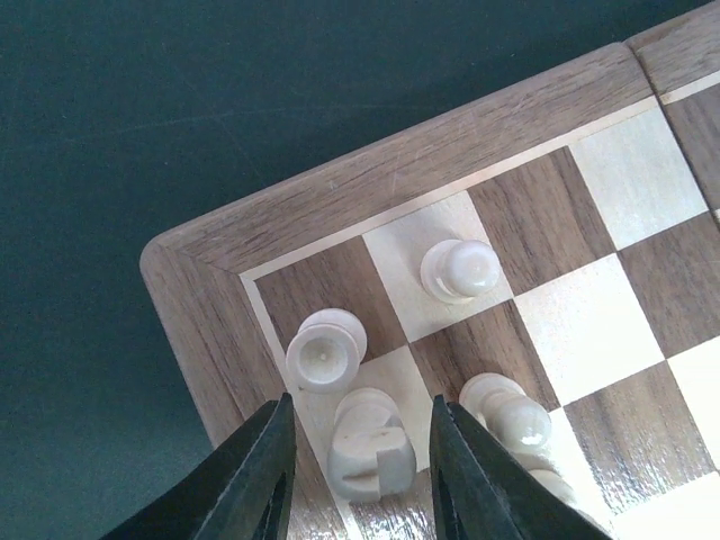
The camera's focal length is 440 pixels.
hand-cam up/down offset from the gripper axis to the board located at (560, 169)	5 centimetres up
lateral correction for the board located at (560, 169)	5 centimetres right
fingertip plane to the board located at (560, 169)	4 centimetres
